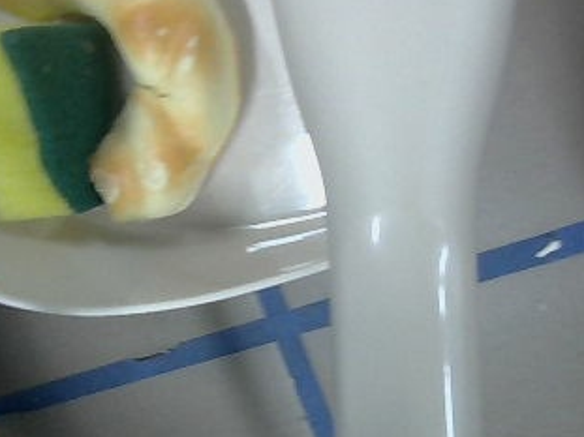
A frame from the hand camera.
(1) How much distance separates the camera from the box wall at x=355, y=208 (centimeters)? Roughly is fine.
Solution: This photo doesn't show any box wall.
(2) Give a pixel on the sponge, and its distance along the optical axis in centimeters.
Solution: x=38, y=115, 27 centimetres
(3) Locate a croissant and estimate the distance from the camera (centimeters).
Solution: x=139, y=34, 26 centimetres
